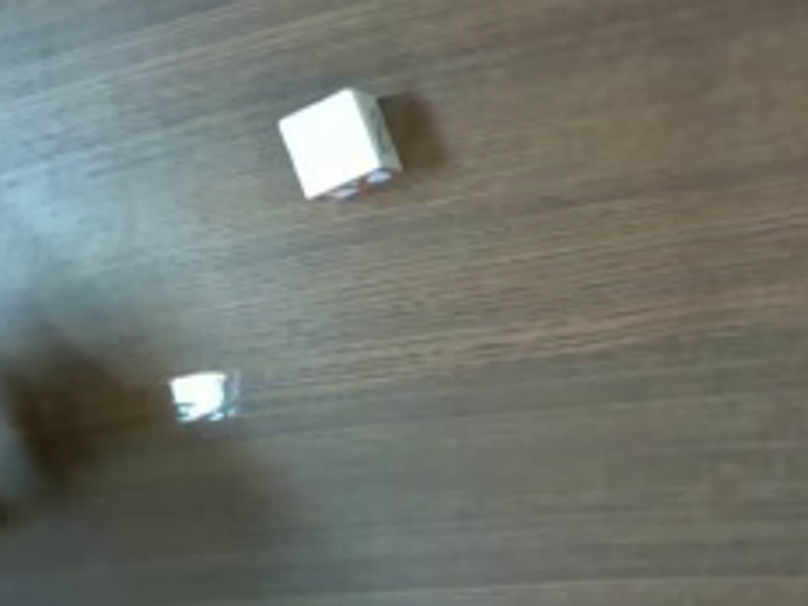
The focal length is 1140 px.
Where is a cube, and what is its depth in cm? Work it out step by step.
Position in the image: (337, 134)
Edge pixels: (293, 164), (385, 129)
Span in the image = √((385 - 293)² + (164 - 129)²) = 98 px
True span ≈ 3.5 cm
Distance = focal length × true span / span in the image = 1140 × 3.5 / 98 = 40.7 cm
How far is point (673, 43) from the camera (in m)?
0.393
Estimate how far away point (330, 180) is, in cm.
40.6
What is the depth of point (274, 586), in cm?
45.4
